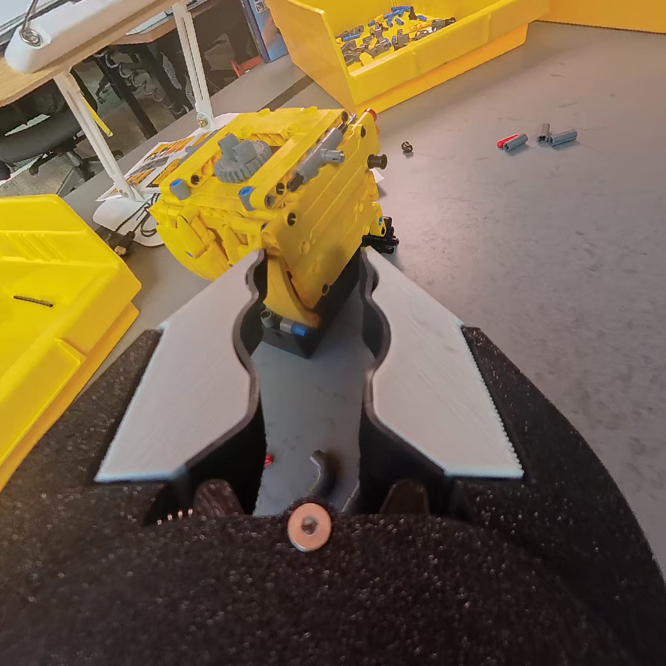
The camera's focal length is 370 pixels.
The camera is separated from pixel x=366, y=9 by 19 inches.
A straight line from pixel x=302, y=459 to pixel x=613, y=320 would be 7 inches long.
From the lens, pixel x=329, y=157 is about 6 inches away.
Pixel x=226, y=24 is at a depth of 74 inches.
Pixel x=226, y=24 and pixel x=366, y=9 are 79 inches apart.
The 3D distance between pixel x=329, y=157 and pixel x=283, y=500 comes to 6 inches.
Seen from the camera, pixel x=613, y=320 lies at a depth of 7 inches.
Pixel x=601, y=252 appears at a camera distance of 8 inches.
